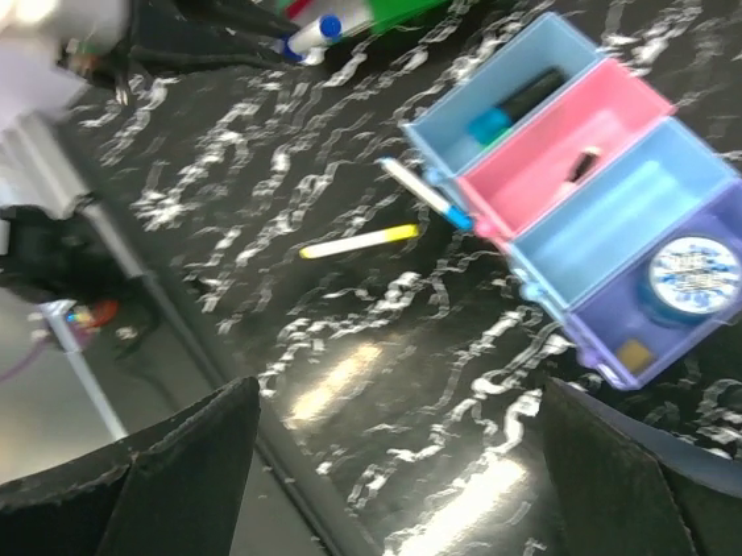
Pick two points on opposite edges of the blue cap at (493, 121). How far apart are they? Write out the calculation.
True span ≈ 3.8 cm
Edge pixels: (475, 138), (505, 112)
Span in pixels = √((505 − 475)² + (138 − 112)²) = 40 px
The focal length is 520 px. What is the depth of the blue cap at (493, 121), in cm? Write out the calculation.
Distance = focal length × true span / span in pixels = 520 × 3.8 / 40 = 49.4 cm
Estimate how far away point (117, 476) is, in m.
0.08
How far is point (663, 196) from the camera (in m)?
0.47
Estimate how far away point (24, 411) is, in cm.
62.8
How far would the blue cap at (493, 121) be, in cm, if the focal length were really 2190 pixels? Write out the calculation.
Distance = focal length × true span / span in pixels = 2190 × 3.8 / 40 = 208.1 cm
